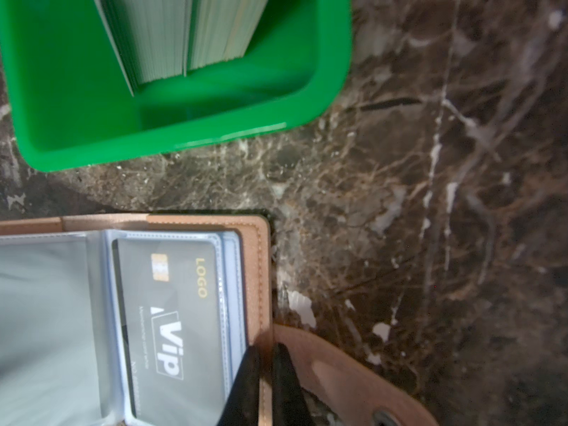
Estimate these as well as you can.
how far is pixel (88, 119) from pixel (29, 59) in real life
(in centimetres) ~1.9cm
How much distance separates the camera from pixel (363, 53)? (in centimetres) Its depth is about 7.9cm.
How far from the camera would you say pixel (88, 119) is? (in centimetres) Roughly 8.0cm from the viewpoint.
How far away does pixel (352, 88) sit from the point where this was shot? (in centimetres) It's roughly 8.1cm from the lens.
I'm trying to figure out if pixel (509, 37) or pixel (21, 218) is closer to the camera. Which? It's pixel (509, 37).
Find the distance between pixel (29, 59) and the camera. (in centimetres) Estimated at 6.6cm.
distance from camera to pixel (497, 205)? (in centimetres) Its depth is about 7.5cm.
